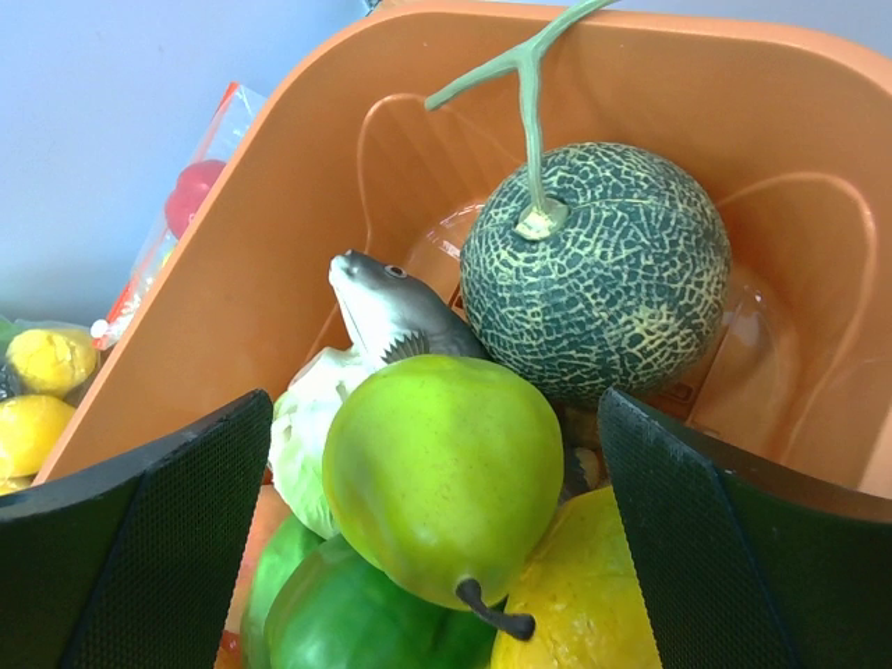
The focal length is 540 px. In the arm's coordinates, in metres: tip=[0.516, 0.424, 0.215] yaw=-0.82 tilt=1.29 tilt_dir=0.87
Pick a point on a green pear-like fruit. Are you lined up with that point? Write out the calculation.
Green pear-like fruit: pixel (443, 453)
Going straight down, the gripper lands at: (436, 405)
Error right in the picture ≈ 0.005 m
Error up in the picture ≈ -0.015 m
Picture right, in the arm's axes = (cos(yaw), sin(yaw)) = (cos(-0.82), sin(-0.82)) = (0.682, -0.731)
Picture up, in the arm's axes = (-sin(yaw), cos(yaw)) = (0.731, 0.682)
Move = error right × picture right + error up × picture up = 0.005 × (0.682, -0.731) + (-0.015) × (0.731, 0.682) = (-0.008, -0.014) m
New position = tip + move = (0.516, 0.424) + (-0.008, -0.014) = (0.508, 0.410) m
Length of the move = √((-0.008)² + (-0.014)²) = 0.016 m
Lined up (within 0.02 m)? 0.016 < 0.02, so yes
